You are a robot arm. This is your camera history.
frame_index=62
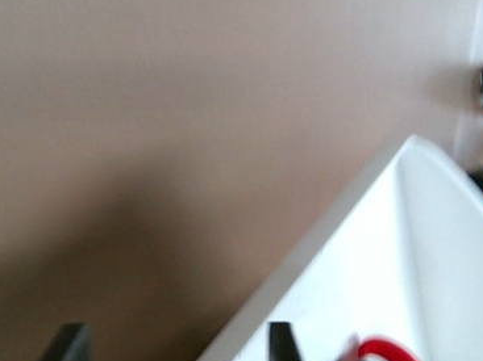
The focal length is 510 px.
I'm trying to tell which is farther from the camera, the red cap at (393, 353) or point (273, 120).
Probably point (273, 120).

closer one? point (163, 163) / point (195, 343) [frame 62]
Point (163, 163) is closer to the camera.

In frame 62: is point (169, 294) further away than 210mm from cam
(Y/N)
Y

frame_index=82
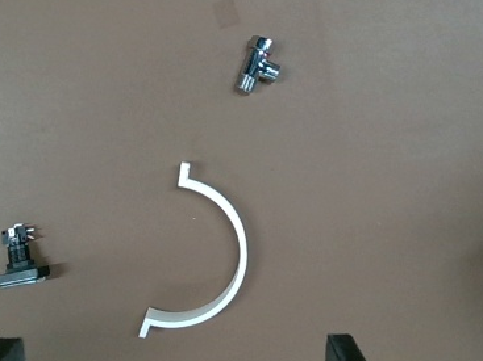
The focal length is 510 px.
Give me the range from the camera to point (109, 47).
Maybe 541mm.

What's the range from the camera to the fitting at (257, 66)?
531mm from the camera.

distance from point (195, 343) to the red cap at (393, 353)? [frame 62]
Around 154mm.

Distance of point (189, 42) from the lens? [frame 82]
It's about 543mm away.

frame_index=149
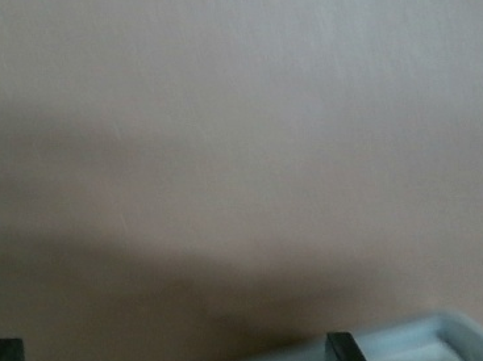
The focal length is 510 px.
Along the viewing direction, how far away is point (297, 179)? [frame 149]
Depth: 269mm.

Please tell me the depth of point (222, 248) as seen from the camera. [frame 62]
Roughly 406mm.

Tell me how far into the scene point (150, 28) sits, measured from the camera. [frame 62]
Around 303mm.

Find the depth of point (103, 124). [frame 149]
Depth: 244mm.

